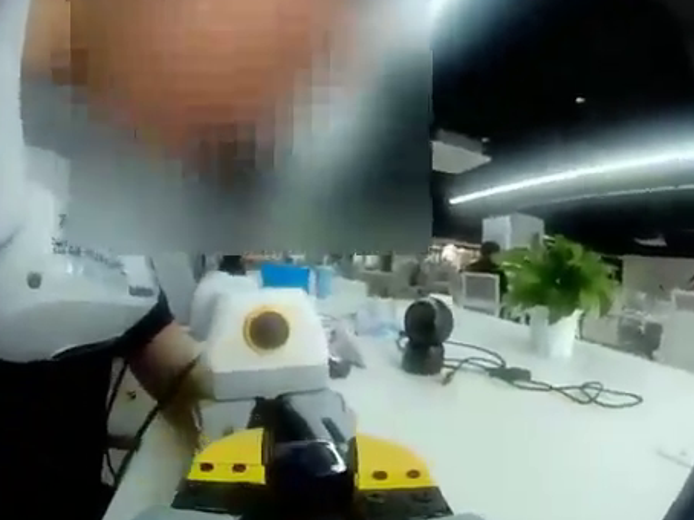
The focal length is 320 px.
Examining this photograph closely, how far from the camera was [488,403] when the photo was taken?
0.459m

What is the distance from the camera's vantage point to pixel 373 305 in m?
0.932

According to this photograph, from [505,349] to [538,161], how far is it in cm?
388.7

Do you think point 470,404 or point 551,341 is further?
point 551,341

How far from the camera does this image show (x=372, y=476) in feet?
0.246

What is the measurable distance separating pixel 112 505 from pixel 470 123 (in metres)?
3.994

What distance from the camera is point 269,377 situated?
0.694 ft

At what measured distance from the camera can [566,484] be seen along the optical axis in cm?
21.4

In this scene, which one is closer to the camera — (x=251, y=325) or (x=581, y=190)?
(x=251, y=325)

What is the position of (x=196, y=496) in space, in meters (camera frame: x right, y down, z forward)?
(-0.036, 0.058, 0.058)

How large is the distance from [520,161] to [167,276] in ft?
14.135

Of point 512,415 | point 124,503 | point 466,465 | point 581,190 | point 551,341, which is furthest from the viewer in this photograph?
point 581,190

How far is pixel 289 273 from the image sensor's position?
1592 millimetres

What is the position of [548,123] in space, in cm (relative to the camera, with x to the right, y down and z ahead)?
(219.9, -151.5, 282.0)

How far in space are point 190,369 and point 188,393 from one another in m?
0.031

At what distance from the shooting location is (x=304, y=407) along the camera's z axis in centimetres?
20.6

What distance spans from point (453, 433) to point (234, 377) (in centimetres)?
30.0

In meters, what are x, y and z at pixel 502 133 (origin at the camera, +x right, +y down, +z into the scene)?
(1.857, -1.517, 3.358)

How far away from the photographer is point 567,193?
12.613 ft

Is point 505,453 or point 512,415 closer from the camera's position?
point 505,453

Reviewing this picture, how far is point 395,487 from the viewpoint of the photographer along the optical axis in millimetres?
69

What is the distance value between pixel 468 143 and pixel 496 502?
418.4 centimetres

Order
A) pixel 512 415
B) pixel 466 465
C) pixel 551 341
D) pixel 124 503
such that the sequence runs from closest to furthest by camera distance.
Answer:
pixel 124 503, pixel 466 465, pixel 512 415, pixel 551 341
